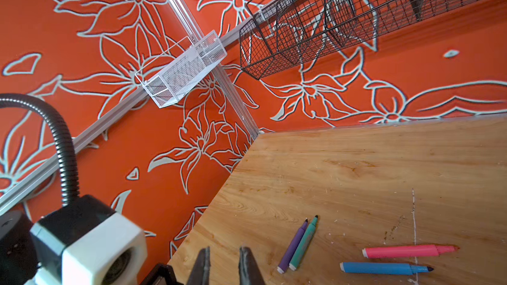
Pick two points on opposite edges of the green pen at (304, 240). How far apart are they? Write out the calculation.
Physical size ~ 12.4 cm
Endpoints: (291, 269), (317, 215)
Apparent size = sqrt((317 - 291)**2 + (269 - 215)**2) = 60 px
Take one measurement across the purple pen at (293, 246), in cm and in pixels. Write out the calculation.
Physical size ~ 11.9 cm
Endpoints: (279, 272), (307, 221)
Apparent size = sqrt((307 - 279)**2 + (272 - 221)**2) = 58 px
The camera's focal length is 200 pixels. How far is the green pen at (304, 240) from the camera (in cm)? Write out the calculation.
Depth = focal length * physical size / apparent size = 200 * 12.4 / 60 = 41.3 cm
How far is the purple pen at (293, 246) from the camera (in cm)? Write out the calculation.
Depth = focal length * physical size / apparent size = 200 * 11.9 / 58 = 41.0 cm
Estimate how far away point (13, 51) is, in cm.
48.3
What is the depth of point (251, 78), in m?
0.78
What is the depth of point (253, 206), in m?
0.61
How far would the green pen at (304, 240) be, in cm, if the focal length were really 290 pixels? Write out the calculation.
Depth = focal length * physical size / apparent size = 290 * 12.4 / 60 = 59.9 cm
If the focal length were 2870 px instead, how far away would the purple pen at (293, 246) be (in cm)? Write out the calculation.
Depth = focal length * physical size / apparent size = 2870 * 11.9 / 58 = 588.8 cm
